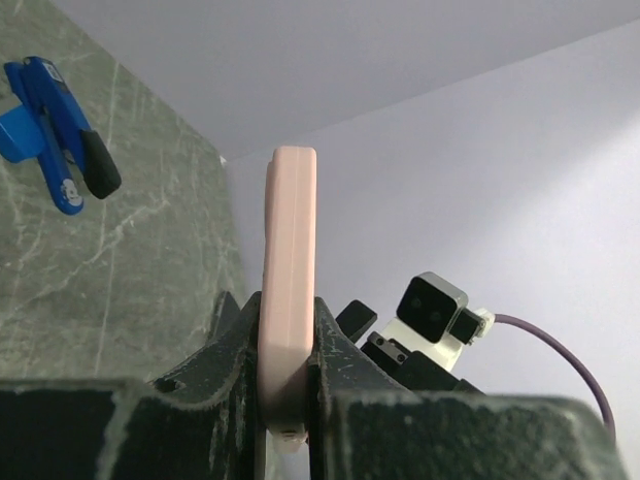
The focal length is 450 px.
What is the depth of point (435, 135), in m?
0.89
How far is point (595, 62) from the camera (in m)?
0.84
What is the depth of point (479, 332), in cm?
33.0
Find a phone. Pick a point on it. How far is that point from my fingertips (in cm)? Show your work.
Where the fingertips would meet: at (292, 303), depth ≈ 14.9 cm
Phone: at (289, 196), depth ≈ 12.0 cm
Ahead = object depth - fingertip depth = 12.0 - 14.9 = -2.9 cm
Right of the fingertips ≈ 0.0 cm
Down from the fingertips ≈ -3.2 cm
Total distance = sqrt(ahead^2 + right^2 + down^2) = sqrt((-2.9)^2 + 0.0^2 + (-3.2)^2) = 4.3 cm
